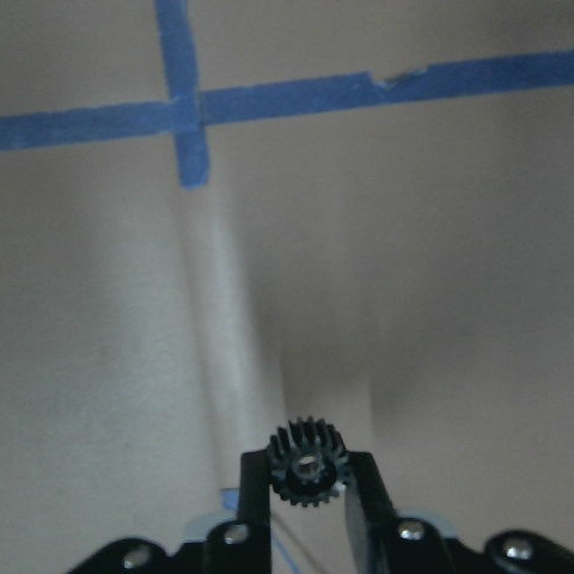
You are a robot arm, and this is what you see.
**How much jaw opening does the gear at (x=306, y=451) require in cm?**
2.1 centimetres.

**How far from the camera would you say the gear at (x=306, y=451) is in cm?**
14.6 centimetres.

